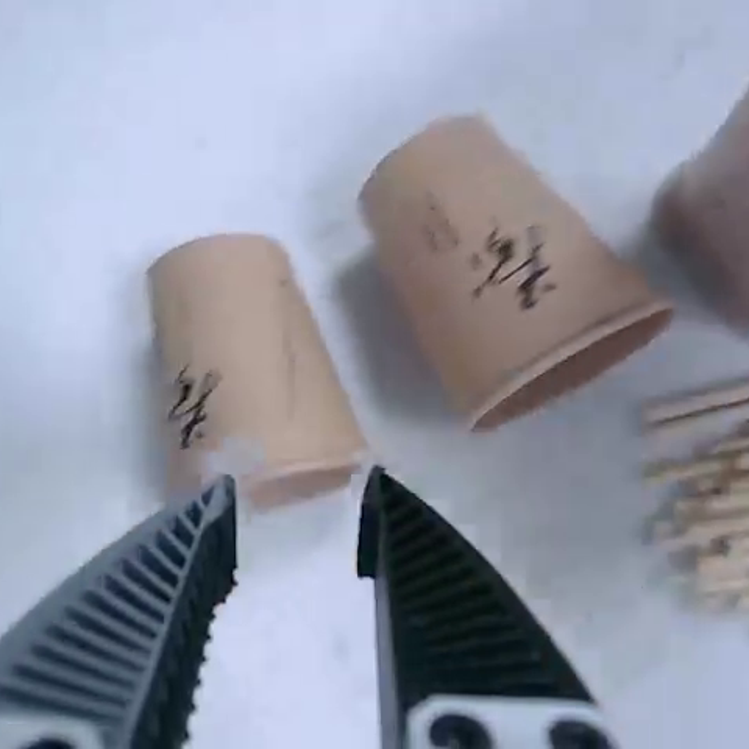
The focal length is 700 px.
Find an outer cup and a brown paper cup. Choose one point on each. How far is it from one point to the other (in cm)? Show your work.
Outer cup: pixel (715, 203), depth ~ 21.5 cm
Brown paper cup: pixel (520, 303), depth ~ 19.1 cm
Gap across the image ~ 7.5 cm
Depth gap = 21.5 - 19.1 = 2.4 cm
Total distance = sqrt(gap across the image**2 + depth gap**2) = sqrt(7.5**2 + 2.4**2) = 7.9 cm
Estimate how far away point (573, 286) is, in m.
0.19
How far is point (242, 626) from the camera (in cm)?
27.1
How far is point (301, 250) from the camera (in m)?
0.28
